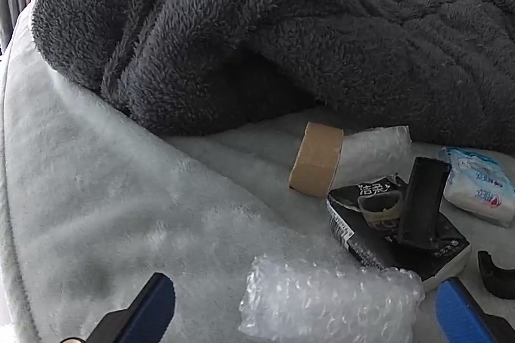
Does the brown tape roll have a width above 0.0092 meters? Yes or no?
Yes
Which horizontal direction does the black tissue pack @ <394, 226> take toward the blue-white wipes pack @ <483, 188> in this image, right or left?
right
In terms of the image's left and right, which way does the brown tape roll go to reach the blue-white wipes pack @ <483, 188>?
right
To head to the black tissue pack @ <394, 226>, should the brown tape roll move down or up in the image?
down
